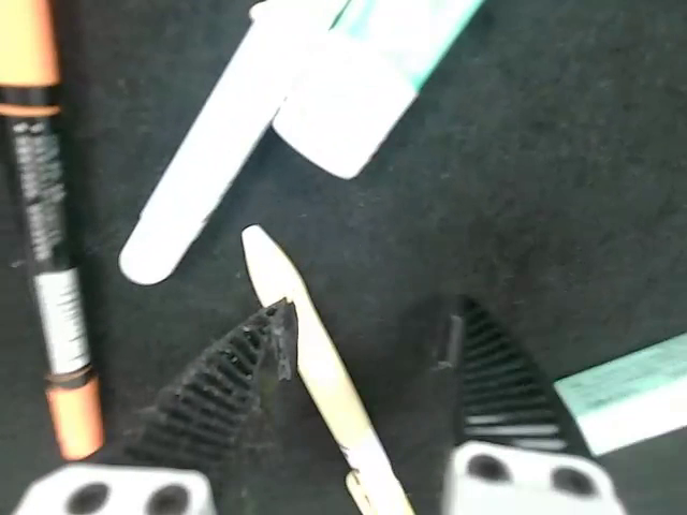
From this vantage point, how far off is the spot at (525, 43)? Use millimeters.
105 mm.
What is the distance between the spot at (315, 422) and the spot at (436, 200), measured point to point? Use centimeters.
7.9 cm.
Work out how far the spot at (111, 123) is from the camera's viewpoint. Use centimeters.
10.7 cm.
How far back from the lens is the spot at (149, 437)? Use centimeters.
8.7 cm.
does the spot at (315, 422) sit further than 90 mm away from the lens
Yes.
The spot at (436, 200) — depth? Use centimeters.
11.9 cm.
